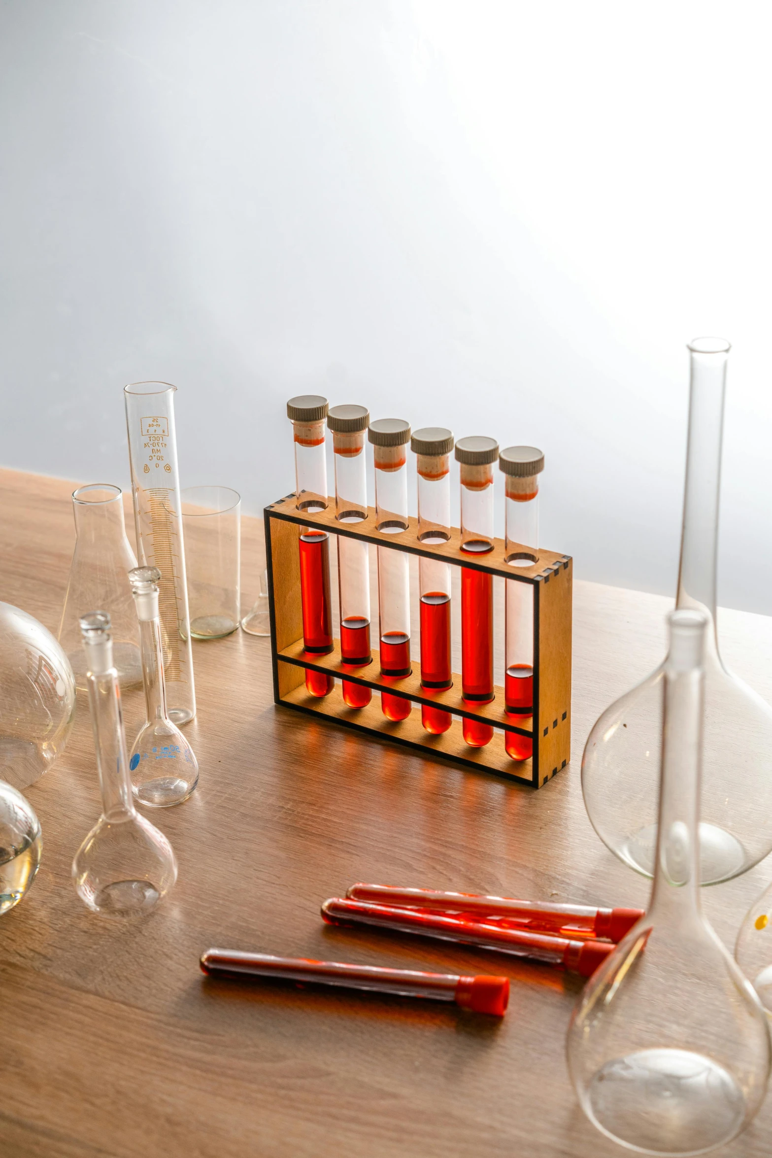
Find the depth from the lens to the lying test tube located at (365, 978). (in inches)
31.9 in.

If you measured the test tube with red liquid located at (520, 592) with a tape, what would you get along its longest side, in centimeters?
15.6 cm.

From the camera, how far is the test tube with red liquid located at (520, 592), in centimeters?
92.8 cm.

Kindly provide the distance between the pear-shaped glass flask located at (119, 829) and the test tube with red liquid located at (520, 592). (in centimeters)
22.9 cm.

